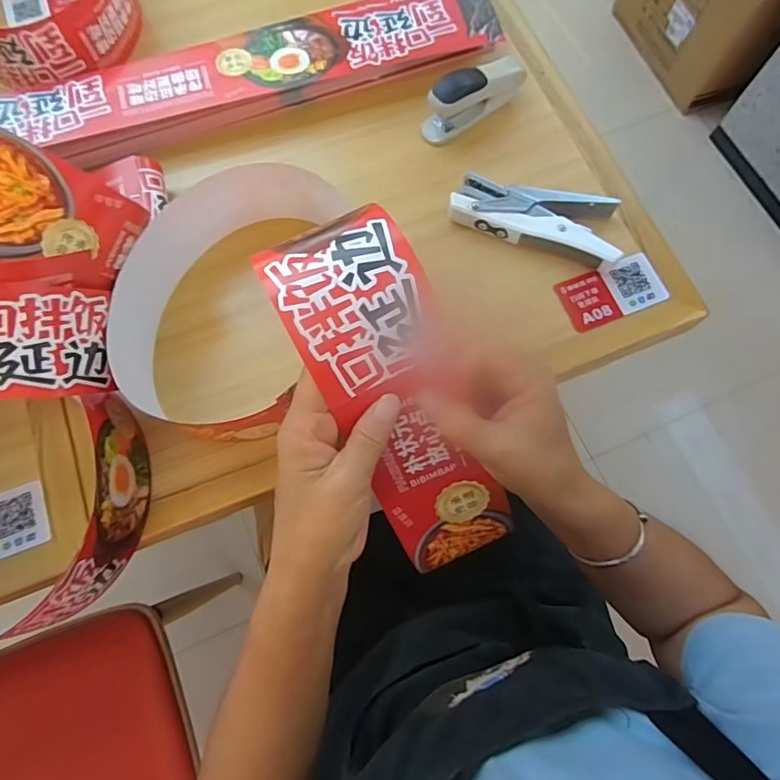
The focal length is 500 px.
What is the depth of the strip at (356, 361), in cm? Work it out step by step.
Opposite edges: (321, 227), (480, 548)
Actual size ≈ 23.0 cm
Apparent size = √((480 - 321)² + (548 - 227)²) = 358 px
Depth = focal length · actual size / apparent size = 500 · 23.0 / 358 = 32.1 cm
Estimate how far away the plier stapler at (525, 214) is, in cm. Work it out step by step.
Opposite edges: (451, 220), (621, 250)
Actual size ≈ 17.3 cm
Apparent size = √((621 - 451)² + (250 - 220)²) = 173 px
Depth = focal length · actual size / apparent size = 500 · 17.3 / 173 = 50.0 cm
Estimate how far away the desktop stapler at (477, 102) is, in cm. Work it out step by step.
Opposite edges: (420, 132), (523, 67)
Actual size ≈ 12.9 cm
Apparent size = √((523 - 420)² + (132 - 67)²) = 122 px
Depth = focal length · actual size / apparent size = 500 · 12.9 / 122 = 52.9 cm
